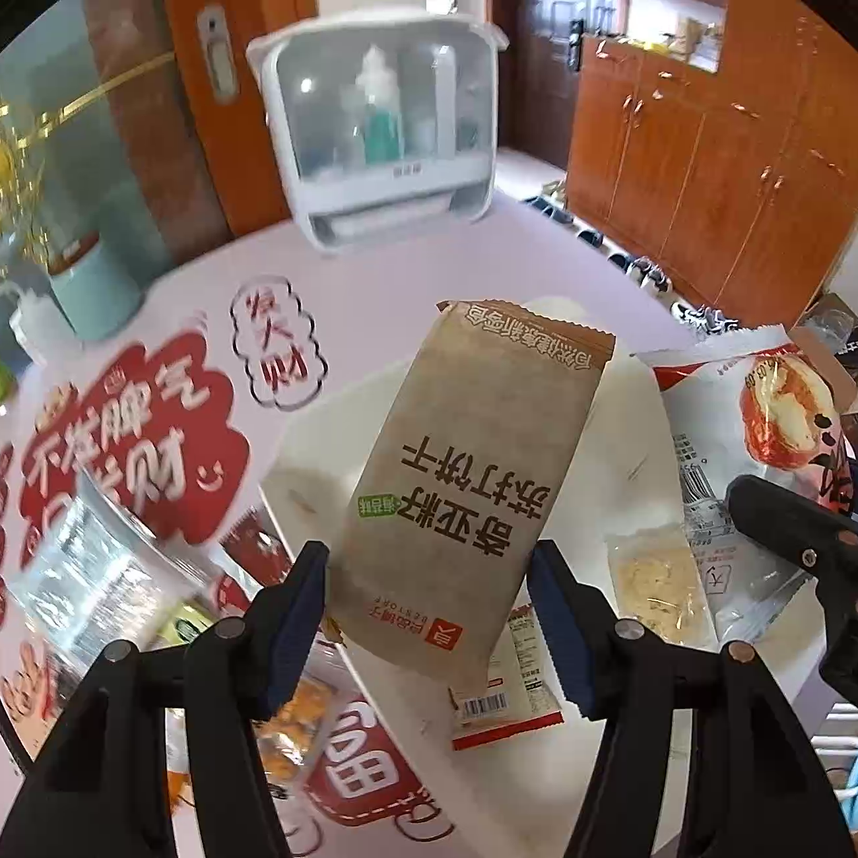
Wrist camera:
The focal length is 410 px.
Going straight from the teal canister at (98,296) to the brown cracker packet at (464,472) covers 0.538 m.
